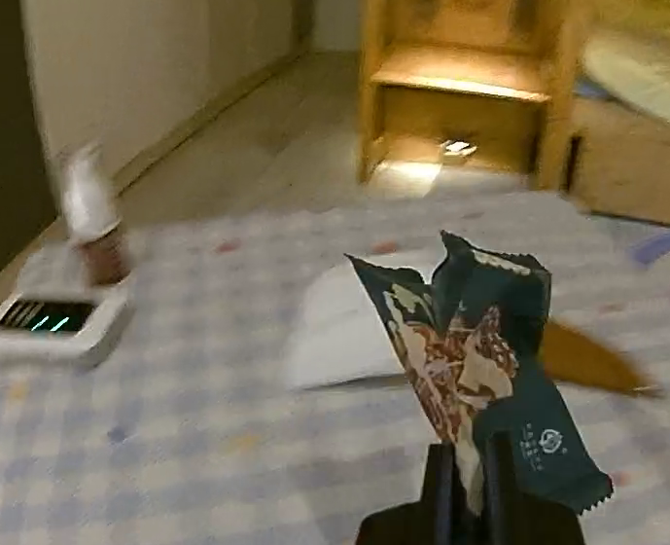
measured depth of the crumpled dark teal snack wrapper at (x=468, y=344)	13 centimetres
camera proximity the spot at pixel (x=238, y=314) vs the spot at pixel (x=372, y=54)	the spot at pixel (x=238, y=314)
the spot at pixel (x=84, y=196) distance from lens	35 centimetres
the spot at pixel (x=228, y=430) distance from lens	28 centimetres
lens-to-spot at pixel (x=97, y=23) distance	123 centimetres
